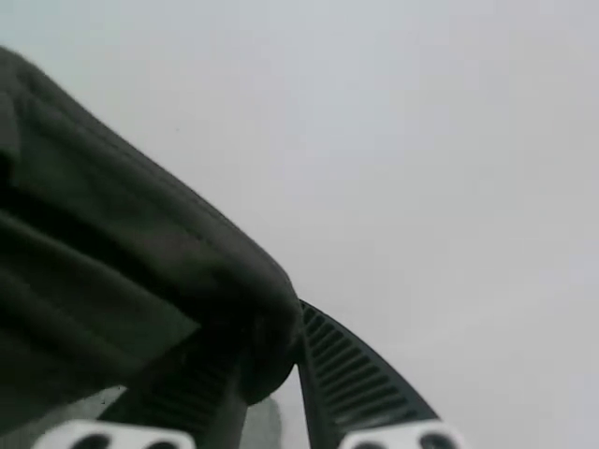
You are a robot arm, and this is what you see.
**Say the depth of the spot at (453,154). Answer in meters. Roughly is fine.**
about 0.40 m

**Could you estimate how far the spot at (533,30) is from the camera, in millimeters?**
about 362 mm

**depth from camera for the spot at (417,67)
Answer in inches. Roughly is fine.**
about 15 in

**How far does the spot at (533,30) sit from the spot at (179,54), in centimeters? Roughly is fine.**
about 31 cm

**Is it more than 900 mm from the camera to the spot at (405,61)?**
nope

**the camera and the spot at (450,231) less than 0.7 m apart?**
yep

